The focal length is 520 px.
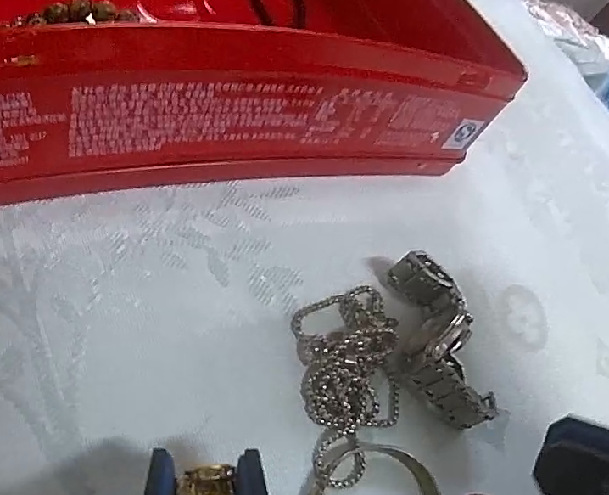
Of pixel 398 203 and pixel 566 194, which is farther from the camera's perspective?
pixel 566 194

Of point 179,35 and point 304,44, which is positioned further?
point 304,44

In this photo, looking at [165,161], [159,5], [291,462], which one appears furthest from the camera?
[159,5]

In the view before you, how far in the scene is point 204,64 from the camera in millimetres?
141

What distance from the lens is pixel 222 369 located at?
0.152 m

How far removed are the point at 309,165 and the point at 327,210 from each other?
1.9cm

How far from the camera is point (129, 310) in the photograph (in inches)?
5.89

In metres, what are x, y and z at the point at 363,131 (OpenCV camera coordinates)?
(0.024, -0.045, 0.198)

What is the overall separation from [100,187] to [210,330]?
6.2cm

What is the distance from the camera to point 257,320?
0.545 feet

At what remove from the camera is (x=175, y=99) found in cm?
14.8

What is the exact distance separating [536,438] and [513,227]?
11.0cm

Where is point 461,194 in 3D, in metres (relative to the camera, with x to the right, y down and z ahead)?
(0.079, -0.028, 0.253)

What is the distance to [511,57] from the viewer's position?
0.715 feet

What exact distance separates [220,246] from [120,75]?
0.069 meters

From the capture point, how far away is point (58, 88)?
125mm

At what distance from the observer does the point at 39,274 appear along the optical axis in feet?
0.470

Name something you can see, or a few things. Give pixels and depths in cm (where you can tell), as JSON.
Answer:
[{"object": "brown bead bracelet", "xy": [75, 11]}, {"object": "open red tin box", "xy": [169, 124], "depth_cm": 15.6}, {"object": "silver ball chain", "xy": [351, 370]}, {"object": "metal watch", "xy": [440, 336], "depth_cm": 16.8}, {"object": "black hair tie", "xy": [279, 1]}]
